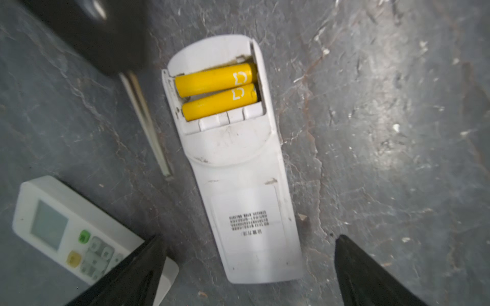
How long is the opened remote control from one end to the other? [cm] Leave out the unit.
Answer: 14.6
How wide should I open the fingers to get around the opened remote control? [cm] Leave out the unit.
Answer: 5.5
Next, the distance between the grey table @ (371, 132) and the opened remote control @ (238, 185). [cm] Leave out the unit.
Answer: 8.3
